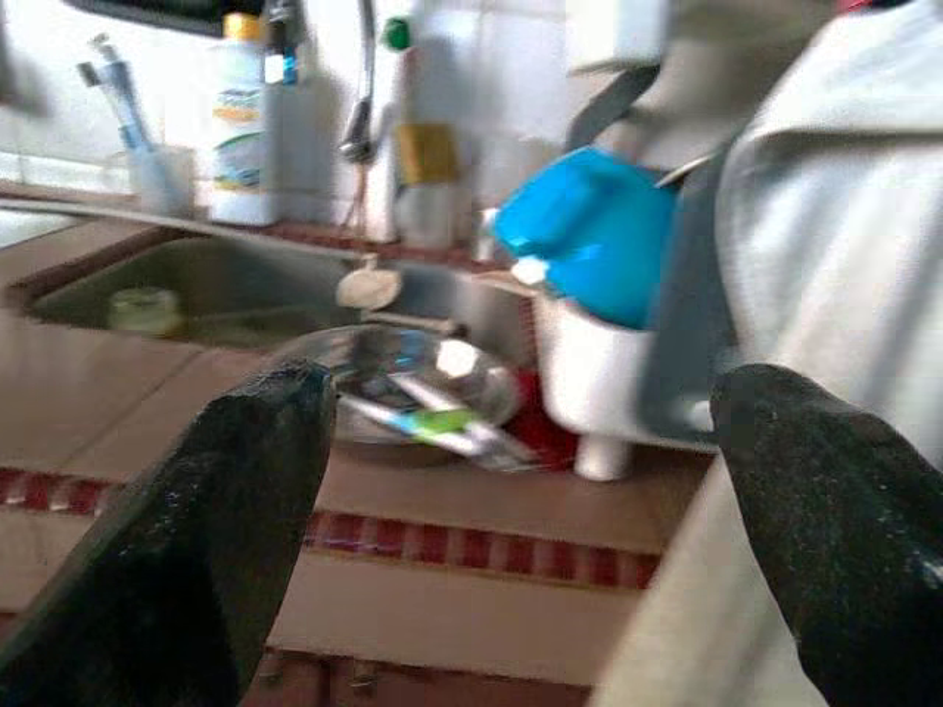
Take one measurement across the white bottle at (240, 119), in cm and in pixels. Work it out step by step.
Physical size ≈ 6.1 cm
Endpoints: (212, 119), (268, 119)
Apparent size = 268 - 212 = 56 px
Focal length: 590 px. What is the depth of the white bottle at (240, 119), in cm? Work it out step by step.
Distance = focal length · physical size / apparent size = 590 · 6.1 / 56 = 64.3 cm
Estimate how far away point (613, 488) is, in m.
0.290
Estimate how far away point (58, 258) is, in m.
0.532
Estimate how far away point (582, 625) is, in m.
0.254
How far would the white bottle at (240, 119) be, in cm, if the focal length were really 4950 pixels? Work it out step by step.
Distance = focal length · physical size / apparent size = 4950 · 6.1 / 56 = 539.2 cm
